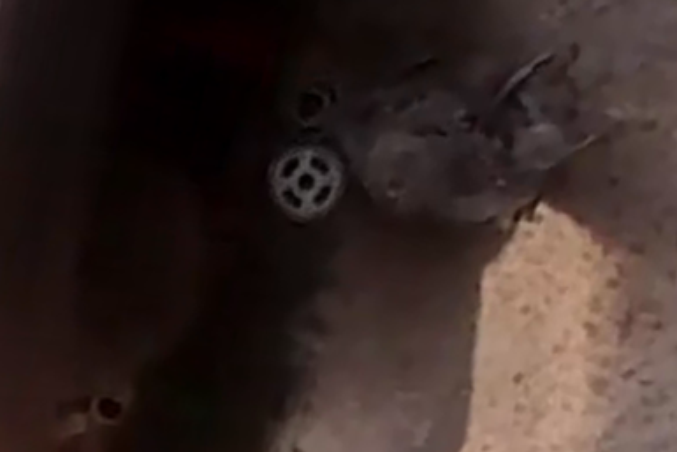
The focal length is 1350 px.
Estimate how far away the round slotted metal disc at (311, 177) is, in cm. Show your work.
Edges: (306, 143), (306, 221)
Actual size ~ 5.4 cm
Size in the image = 221 - 143 = 78 px
Distance = focal length * actual size / size in the image = 1350 * 5.4 / 78 = 93.5 cm
